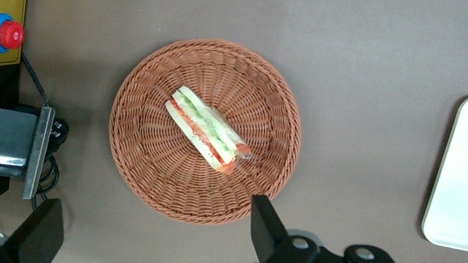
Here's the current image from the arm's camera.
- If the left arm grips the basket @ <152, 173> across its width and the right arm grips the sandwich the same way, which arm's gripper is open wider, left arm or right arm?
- Left arm.
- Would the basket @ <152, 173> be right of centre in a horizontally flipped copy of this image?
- Yes.
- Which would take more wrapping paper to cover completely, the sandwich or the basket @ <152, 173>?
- The basket.
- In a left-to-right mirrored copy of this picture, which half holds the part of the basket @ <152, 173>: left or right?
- Right.
